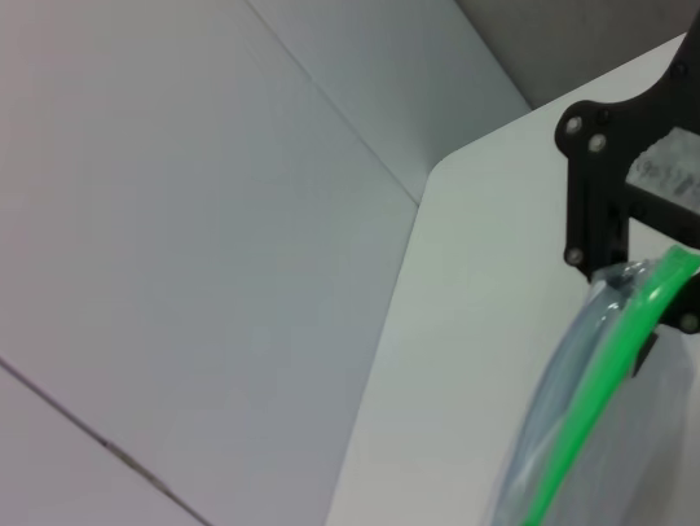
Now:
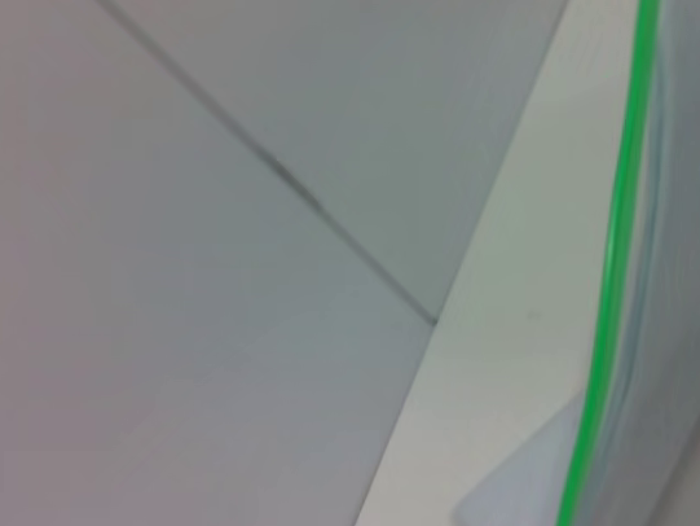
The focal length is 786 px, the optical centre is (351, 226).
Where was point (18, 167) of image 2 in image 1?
out of view
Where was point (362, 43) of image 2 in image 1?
[208, 298]
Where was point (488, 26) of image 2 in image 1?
[335, 260]
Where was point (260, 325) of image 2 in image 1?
out of view
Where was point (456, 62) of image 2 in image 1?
[305, 301]
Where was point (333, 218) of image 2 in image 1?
[180, 492]
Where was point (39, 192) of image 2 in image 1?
out of view
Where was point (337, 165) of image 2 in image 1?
[183, 431]
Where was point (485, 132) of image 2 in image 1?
[340, 366]
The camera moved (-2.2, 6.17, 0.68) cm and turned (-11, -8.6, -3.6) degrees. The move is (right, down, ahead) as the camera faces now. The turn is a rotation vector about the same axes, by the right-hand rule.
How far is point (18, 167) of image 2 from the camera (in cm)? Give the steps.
In image 1: out of view, so can't triangulate
Estimated depth ≈ 34.8 cm
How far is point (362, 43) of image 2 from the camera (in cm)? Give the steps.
In image 1: (208, 298)
Lens distortion: small
Without the rotation = (208, 298) rotated by (11, 8.6, 3.6) degrees = (328, 141)
Parallax in y = 141 - 43 = 98 px
Pixels from centre = 141 - 226 = -85 px
Depth = (focal length * move down - pixels from centre * move ahead) / parallax = (786 * 6.17 - (-85) * 0.68) / 98 = (4849.62 - (-57.8)) / 98 = 4907.42 / 98 = 50.1 cm
